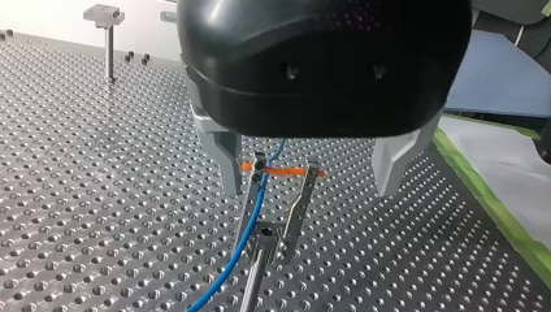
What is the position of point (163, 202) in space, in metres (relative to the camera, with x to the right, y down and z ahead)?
(-0.118, 0.034, 0.400)

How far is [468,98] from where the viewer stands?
0.950 metres

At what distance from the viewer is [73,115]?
1.681 ft

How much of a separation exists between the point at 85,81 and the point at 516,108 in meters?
0.913

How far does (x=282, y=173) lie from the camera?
18.4 cm

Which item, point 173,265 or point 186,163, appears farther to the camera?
point 186,163

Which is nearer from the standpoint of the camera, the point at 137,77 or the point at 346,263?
the point at 346,263

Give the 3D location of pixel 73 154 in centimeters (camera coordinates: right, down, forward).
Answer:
(-22.8, -1.6, 43.8)

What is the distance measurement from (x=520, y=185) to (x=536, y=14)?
93.2 centimetres

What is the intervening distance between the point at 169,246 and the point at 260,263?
165mm

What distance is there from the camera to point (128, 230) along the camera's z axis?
35.5 centimetres

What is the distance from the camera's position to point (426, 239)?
0.442 meters

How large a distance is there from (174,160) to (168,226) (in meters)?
0.117

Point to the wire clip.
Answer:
(295, 212)

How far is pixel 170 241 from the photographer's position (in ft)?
1.171

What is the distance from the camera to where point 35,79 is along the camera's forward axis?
0.576 metres

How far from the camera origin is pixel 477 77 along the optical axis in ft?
3.397

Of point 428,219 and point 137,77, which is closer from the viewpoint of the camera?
point 428,219
